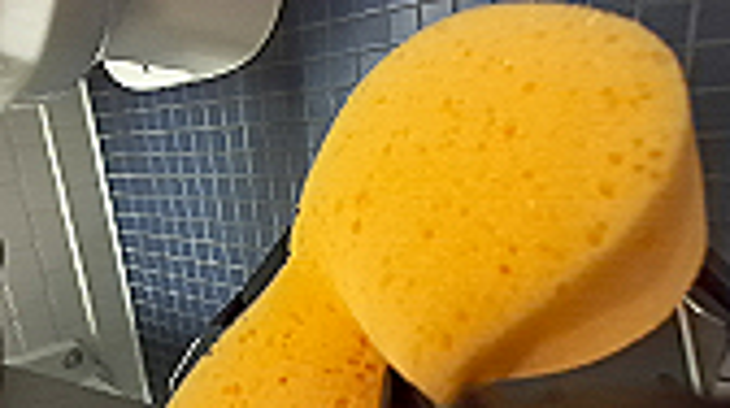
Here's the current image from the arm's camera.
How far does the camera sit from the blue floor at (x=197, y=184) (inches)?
34.1 in
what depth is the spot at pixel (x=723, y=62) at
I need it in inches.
16.6 in
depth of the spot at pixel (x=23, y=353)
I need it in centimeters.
91.7 cm
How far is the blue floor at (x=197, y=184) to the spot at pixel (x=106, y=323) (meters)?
0.567 m
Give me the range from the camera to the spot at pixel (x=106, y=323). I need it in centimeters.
108.4 cm
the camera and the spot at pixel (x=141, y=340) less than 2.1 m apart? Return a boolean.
True
